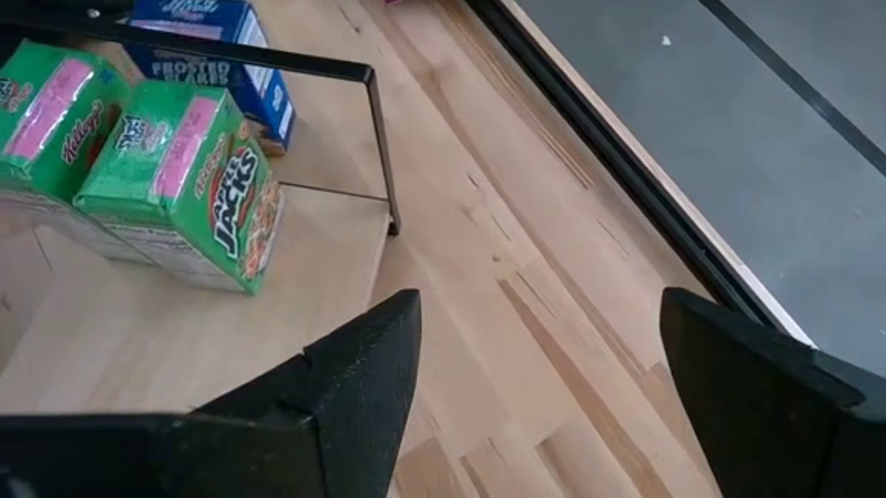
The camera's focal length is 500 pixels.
In the wrist view, how should the gripper be shifted to sit in line with the green box seen at (x=63, y=89)?
217 millimetres left, 33 millimetres up
How much farther forward along the approach axis is the green box seen at (x=63, y=89) than the fingertips?
144 millimetres
